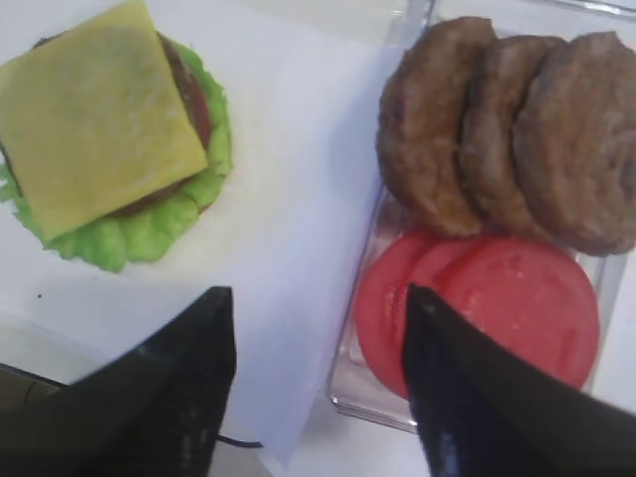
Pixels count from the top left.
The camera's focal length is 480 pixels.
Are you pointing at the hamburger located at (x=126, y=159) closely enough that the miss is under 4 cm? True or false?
false

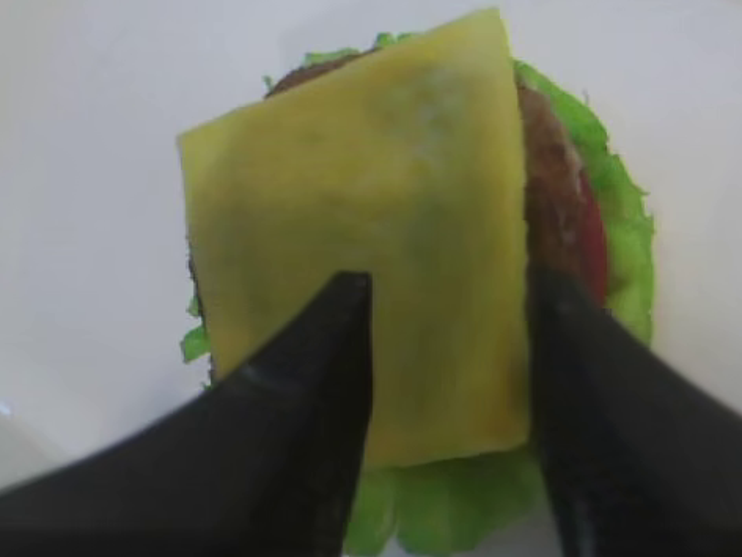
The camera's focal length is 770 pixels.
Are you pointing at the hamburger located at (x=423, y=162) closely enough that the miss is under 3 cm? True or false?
true

